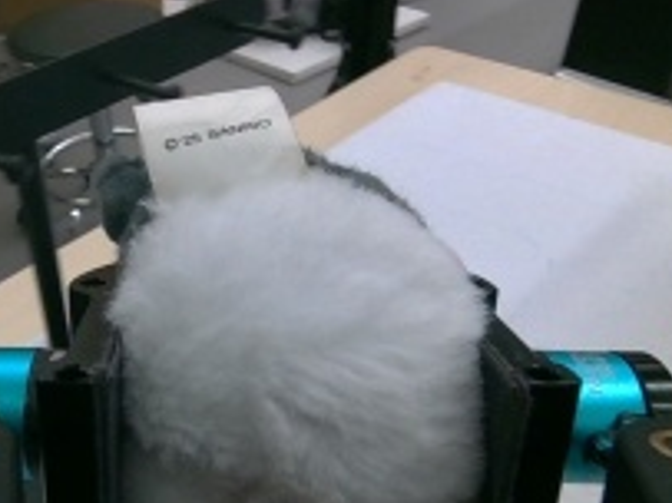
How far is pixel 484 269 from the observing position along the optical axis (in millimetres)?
487

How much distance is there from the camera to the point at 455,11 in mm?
2757

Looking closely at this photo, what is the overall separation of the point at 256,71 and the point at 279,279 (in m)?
2.296

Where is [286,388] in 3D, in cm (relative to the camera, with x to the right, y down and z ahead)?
(-0.6, 1.5, 7.9)

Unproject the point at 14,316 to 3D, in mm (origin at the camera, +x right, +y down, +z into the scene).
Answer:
(-210, 42, 444)

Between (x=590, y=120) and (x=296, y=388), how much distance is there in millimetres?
670

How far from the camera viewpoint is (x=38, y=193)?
26.9cm

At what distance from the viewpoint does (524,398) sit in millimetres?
78

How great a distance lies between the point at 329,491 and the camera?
0.078 m

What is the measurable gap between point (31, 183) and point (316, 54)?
2.156 meters

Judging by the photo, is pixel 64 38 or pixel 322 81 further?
pixel 322 81

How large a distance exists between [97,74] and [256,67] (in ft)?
6.890

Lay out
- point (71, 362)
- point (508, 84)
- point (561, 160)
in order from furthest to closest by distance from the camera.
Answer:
point (508, 84), point (561, 160), point (71, 362)

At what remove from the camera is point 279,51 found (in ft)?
7.676

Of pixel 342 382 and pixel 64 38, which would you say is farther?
pixel 64 38

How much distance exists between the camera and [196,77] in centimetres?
224.2

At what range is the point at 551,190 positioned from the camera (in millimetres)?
572

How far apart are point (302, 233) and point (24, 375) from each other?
3.8 cm

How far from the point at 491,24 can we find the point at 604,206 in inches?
89.13

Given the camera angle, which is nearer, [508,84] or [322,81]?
[508,84]

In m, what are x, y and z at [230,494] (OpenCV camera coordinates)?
(-0.012, 0.028, 0.080)

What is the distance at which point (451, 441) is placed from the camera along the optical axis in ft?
0.275

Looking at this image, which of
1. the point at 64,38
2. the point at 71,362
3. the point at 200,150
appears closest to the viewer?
the point at 71,362
